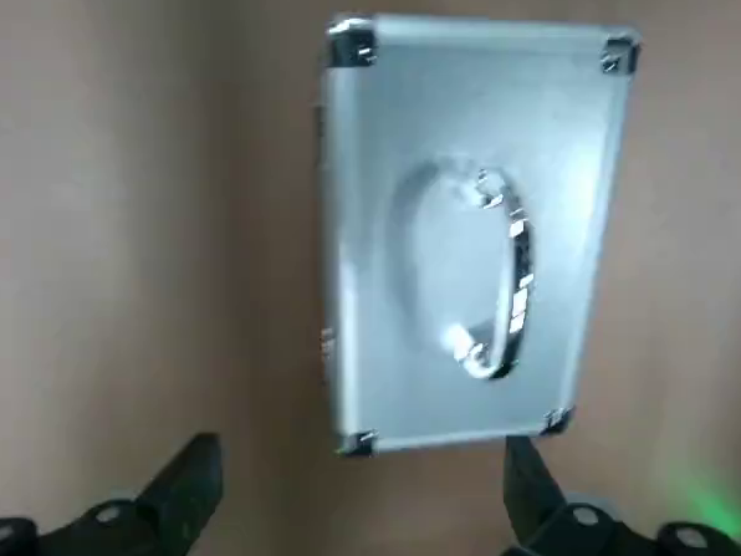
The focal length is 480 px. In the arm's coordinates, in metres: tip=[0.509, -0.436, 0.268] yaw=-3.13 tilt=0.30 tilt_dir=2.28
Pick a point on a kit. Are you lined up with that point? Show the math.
Kit: at (470, 229)
Going straight down, the gripper lands at: (336, 302)
Gap right in the image ≈ 0.072 m
Gap up in the image ≈ 0.039 m
Image right, in the arm's axes = (cos(yaw), sin(yaw)) = (cos(-3.13), sin(-3.13)) = (-1.000, -0.012)
Image up, in the arm's axes = (-sin(yaw), cos(yaw)) = (0.012, -1.000)
Move = gap right · image right + gap up · image up = 0.072 · (-1.000, -0.012) + 0.039 · (0.012, -1.000) = (-0.072, -0.040) m
New position = tip + move = (0.509, -0.436) + (-0.072, -0.040) = (0.437, -0.476) m
Distance to move = √((-0.072)² + (-0.040)²) = 0.082 m
Lined up (within 0.02 m)? 0.082 ≥ 0.02, so no
